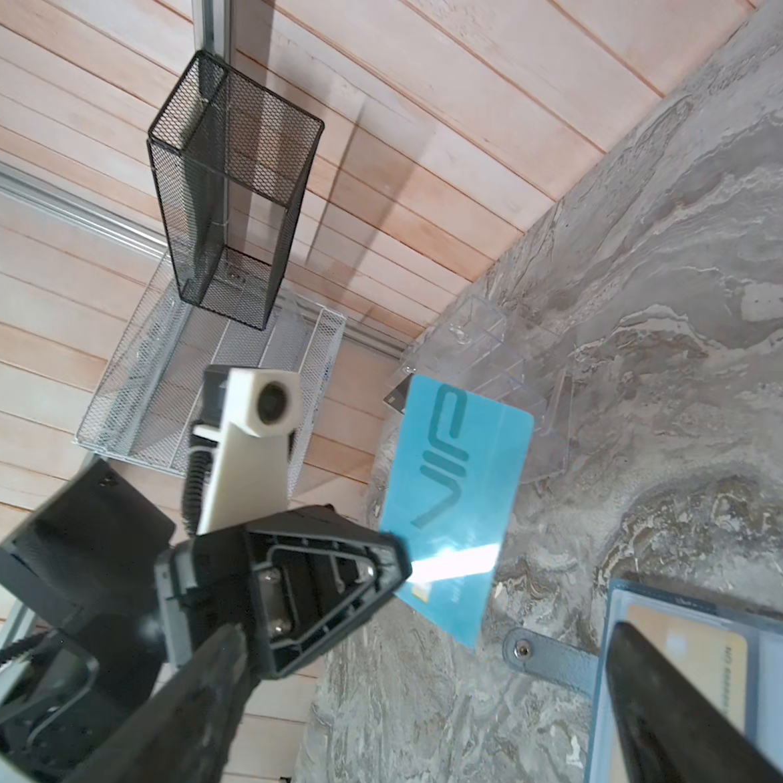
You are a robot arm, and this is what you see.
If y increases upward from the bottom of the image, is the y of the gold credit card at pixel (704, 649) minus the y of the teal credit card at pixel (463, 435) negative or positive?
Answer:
negative
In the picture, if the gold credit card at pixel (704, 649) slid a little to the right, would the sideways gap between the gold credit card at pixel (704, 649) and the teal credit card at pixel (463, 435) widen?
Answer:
yes
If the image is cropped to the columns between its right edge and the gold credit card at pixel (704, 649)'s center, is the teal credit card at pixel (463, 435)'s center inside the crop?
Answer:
no
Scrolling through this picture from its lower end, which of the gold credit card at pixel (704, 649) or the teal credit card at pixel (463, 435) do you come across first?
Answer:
the gold credit card
